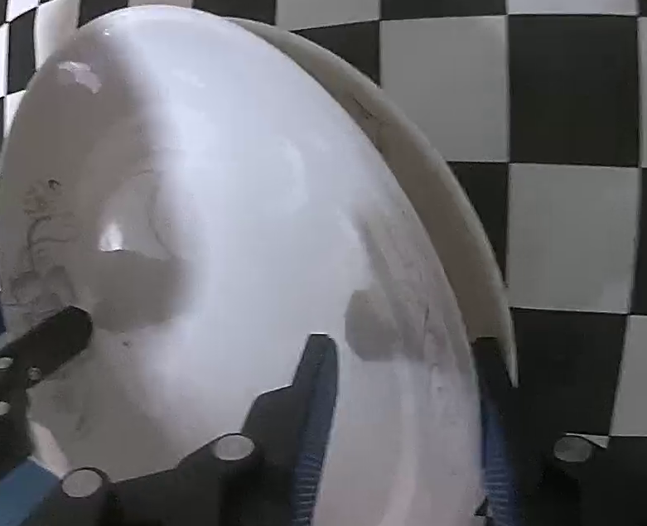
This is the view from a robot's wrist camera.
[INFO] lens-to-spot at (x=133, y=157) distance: 163 mm
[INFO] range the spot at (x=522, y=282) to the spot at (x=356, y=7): 97 mm
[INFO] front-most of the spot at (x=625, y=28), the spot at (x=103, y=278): The spot at (x=625, y=28)
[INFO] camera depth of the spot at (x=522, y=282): 142 mm
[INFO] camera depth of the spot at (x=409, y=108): 144 mm
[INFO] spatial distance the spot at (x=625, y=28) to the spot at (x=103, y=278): 196 mm
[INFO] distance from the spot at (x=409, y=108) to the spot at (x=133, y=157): 92 mm
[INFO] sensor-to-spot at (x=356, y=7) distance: 143 mm
